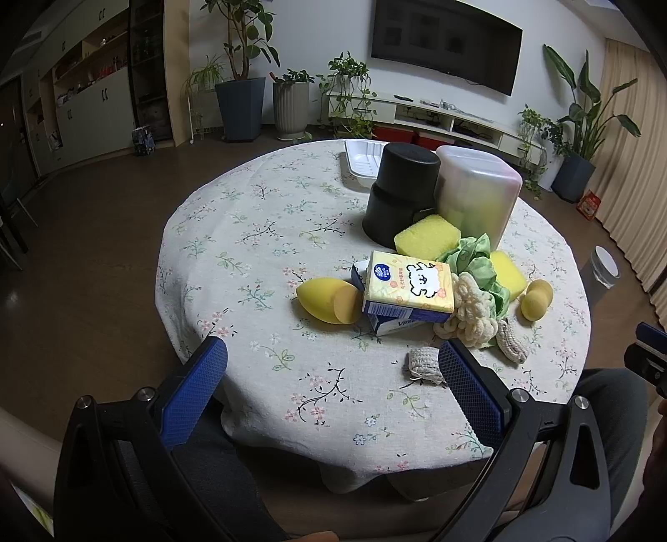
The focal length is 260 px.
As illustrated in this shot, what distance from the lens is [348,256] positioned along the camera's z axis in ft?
0.969

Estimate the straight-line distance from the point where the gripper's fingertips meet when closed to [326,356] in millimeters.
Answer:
87

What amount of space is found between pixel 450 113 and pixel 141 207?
7.394 feet

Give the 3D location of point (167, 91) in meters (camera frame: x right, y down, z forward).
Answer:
(-1.413, -1.507, 1.493)

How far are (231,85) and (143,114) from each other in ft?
3.566

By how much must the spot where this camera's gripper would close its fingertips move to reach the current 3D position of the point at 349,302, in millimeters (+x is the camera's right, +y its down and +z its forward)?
(16, -5, 83)

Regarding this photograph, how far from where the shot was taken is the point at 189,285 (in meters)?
0.245

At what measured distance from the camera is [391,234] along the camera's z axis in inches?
11.78

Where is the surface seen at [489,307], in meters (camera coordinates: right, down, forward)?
(0.145, 0.038, 0.202)

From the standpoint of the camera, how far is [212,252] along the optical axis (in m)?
0.282

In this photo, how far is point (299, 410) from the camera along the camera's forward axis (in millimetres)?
171

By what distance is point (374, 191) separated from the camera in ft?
0.967

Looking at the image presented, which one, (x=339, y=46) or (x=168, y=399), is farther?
(x=339, y=46)

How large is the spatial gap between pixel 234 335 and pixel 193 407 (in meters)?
0.146

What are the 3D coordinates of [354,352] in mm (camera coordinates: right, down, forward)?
(20, 73, 211)

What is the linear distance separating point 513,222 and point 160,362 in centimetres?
98.3

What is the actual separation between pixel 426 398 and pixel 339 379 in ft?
0.243

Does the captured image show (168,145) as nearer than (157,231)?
No

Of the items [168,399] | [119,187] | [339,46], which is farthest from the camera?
[339,46]

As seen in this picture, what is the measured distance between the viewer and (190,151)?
1761 millimetres

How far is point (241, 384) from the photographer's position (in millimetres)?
183

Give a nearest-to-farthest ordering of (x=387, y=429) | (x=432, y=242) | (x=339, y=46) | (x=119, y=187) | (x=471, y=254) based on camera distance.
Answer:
(x=387, y=429) → (x=471, y=254) → (x=432, y=242) → (x=119, y=187) → (x=339, y=46)

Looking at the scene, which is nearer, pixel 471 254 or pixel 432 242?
pixel 471 254

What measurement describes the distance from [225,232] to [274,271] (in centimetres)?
9.6

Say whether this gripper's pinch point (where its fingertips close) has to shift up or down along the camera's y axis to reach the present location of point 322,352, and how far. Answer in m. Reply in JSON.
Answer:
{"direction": "down", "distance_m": 0.038}

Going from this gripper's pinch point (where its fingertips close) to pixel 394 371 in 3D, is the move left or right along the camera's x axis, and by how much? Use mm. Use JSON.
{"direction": "right", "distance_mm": 54}

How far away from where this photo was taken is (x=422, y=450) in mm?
147
